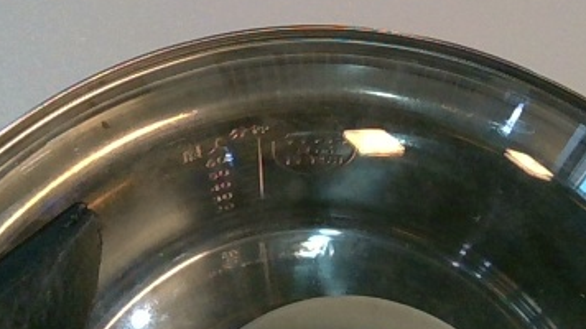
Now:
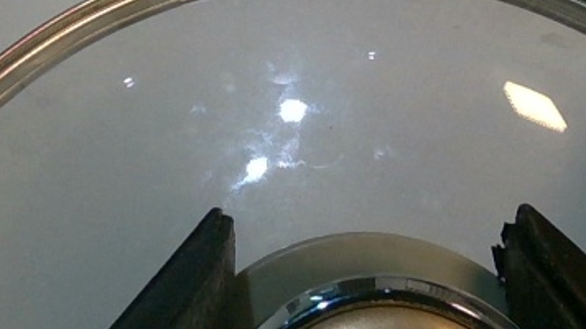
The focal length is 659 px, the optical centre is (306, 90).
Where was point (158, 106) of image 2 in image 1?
out of view
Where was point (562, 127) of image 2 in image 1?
out of view
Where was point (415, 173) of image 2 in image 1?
out of view
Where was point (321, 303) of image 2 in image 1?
moved
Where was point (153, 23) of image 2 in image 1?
out of view
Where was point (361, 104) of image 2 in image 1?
out of view
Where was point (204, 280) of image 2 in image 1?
on the gripper
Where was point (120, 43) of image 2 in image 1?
out of view
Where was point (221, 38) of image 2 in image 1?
out of view
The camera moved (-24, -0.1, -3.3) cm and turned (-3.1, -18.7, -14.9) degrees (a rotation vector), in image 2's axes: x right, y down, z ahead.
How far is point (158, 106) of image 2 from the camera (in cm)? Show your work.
Match in image 1: out of view, so can't triangulate
Depth ≈ 17.9 cm
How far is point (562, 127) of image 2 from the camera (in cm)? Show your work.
Match in image 1: out of view, so can't triangulate
Depth ≈ 17.4 cm
